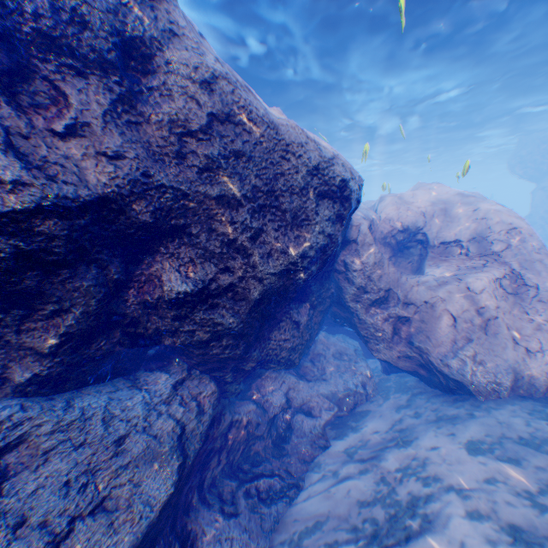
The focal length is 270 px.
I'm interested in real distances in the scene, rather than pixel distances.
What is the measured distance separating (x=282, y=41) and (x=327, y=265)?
32.2 ft

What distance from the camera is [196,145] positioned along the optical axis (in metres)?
3.81

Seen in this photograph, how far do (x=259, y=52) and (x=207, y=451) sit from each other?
13.8 meters

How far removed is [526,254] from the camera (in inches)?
291

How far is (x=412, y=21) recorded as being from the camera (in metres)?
10.0

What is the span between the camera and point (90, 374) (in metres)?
4.04

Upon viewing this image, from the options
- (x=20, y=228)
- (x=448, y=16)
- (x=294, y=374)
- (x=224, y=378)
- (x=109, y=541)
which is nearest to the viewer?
(x=20, y=228)

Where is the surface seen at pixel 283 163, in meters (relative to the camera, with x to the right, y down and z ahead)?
(0.16, -1.80, 4.48)

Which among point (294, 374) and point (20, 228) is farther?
point (294, 374)

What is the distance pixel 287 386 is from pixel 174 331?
446 cm

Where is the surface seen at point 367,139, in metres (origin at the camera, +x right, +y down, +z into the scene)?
(8.12, -11.68, 23.73)

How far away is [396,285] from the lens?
720 centimetres

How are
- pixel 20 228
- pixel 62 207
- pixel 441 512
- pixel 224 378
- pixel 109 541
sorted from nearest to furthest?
pixel 20 228 < pixel 62 207 < pixel 109 541 < pixel 441 512 < pixel 224 378

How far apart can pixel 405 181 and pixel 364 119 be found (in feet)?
127

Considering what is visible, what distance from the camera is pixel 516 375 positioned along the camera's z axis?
6066mm

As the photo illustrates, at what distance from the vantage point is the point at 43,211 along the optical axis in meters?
2.75

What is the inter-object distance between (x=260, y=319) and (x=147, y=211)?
8.94 ft

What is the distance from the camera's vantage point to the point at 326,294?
7.59m

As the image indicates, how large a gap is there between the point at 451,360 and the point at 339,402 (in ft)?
10.4

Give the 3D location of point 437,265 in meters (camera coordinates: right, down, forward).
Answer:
(4.70, -0.26, 7.85)

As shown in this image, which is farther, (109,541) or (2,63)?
(109,541)

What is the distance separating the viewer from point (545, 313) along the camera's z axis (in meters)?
6.56

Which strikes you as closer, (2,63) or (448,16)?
(2,63)
